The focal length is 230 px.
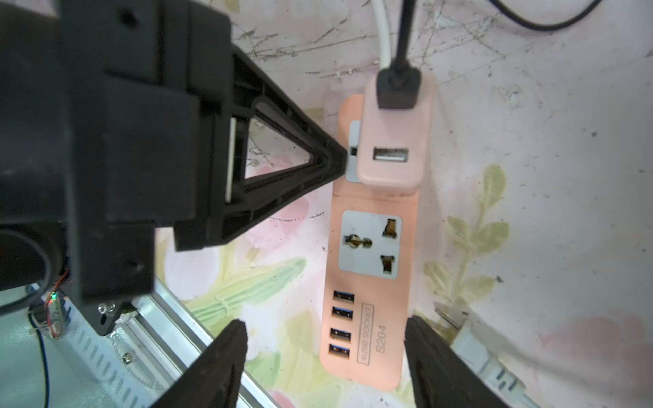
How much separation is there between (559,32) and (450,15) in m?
0.061

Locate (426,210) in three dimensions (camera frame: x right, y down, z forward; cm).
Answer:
(6.9, 0.7, 15.3)

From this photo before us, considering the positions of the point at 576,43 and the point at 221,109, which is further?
the point at 576,43

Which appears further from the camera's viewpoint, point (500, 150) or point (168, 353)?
point (168, 353)

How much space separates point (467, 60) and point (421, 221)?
10.0 cm

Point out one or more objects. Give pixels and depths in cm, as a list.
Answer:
- power strip [367, 318]: 13.5 cm

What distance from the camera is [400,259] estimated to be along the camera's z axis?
0.129 metres

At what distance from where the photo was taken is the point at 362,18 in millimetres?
162

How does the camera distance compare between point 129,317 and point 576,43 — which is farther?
point 129,317

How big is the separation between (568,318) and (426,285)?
0.255 ft

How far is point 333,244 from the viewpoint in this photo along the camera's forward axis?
139 millimetres

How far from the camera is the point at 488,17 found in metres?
0.142

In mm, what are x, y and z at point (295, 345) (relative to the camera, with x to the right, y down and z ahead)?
(-22, 107, 180)

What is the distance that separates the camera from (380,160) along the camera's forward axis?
0.288 feet

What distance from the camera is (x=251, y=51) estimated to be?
0.610 ft

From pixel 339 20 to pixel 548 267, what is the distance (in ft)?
0.666

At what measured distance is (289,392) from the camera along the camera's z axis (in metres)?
0.182

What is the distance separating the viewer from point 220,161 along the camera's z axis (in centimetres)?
7.3
